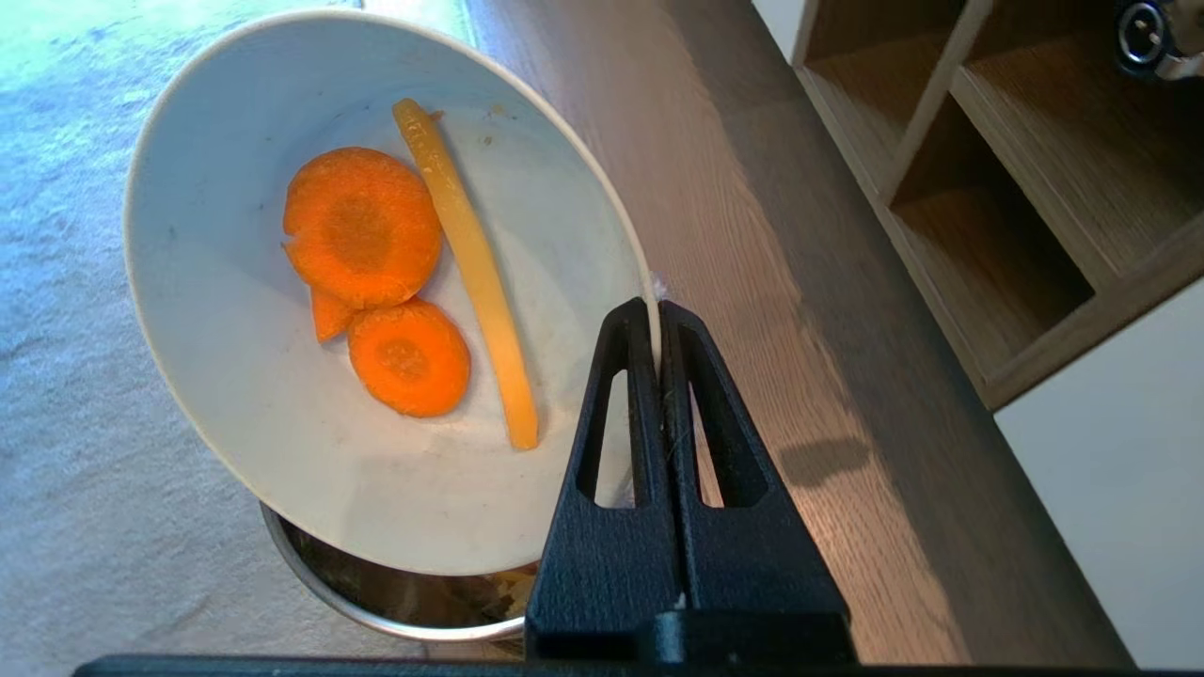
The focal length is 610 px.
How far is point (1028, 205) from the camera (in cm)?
48.3
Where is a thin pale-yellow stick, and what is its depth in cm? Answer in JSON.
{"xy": [457, 217], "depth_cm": 15.4}
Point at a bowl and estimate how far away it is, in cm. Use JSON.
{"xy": [416, 492], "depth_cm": 16.7}
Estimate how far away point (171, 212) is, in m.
0.135
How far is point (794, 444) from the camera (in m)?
0.556
